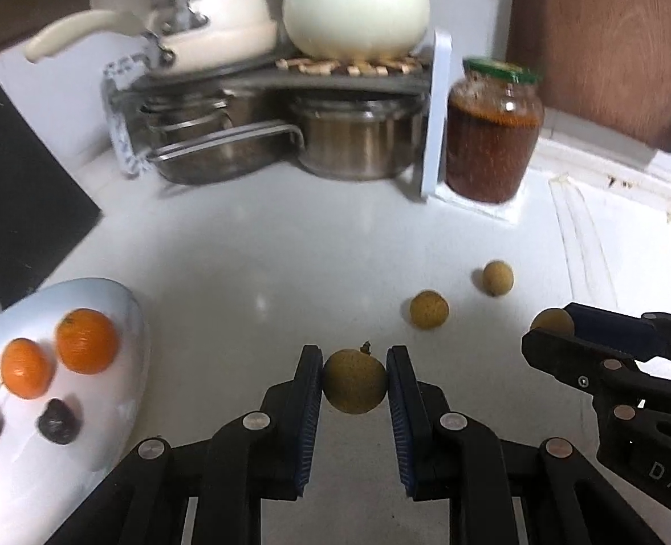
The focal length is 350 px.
Query: How far back from the lens is the spot at <633, 242>?
Result: 30.1 cm
Query: How far back from the lens is the spot at <332, 84>?
Result: 27.9 cm
Query: How far back from the lens is the spot at <577, 381>?
Result: 10.9 cm
Query: How far back from the lens is the spot at <193, 245>?
Result: 31.0 cm
